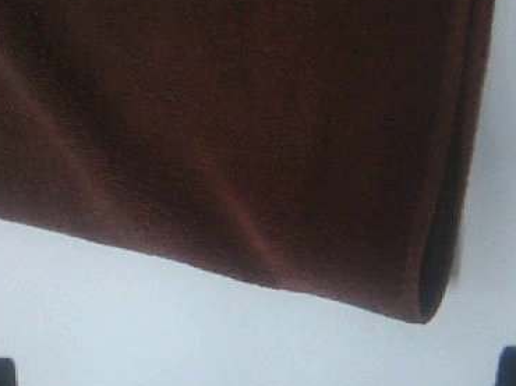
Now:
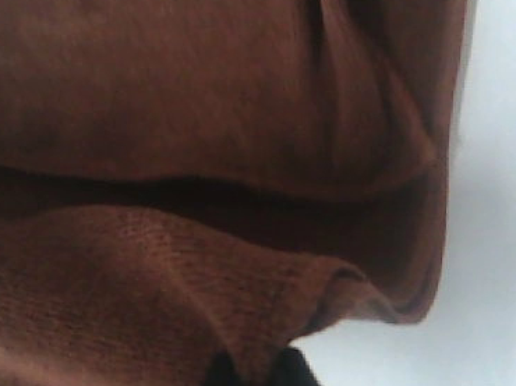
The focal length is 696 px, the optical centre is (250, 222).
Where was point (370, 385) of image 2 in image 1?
out of view
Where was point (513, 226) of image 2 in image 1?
[498, 352]
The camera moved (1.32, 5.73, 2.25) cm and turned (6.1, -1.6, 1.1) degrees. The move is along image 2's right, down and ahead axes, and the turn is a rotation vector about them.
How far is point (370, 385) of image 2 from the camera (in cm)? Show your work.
Same point in image 1: out of view, so can't triangulate
Estimated depth ≈ 20.0 cm
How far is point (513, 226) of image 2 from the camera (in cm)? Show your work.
Same point in image 1: (498, 352)
Lens distortion: small
Without the rotation = (498, 352) rotated by (-6.1, 1.6, -1.1) degrees = (530, 427)
Shift in y = 427 − 226 = 201 px
Pixels from centre = 427 − 222 = 205 px
Depth = (focal length × move down − pixels from centre × move ahead) / shift = (696 × 5.73 − 205 × 2.25) / 201 = (3988.08 − 461.25) / 201 = 3526.83 / 201 = 17.5 cm
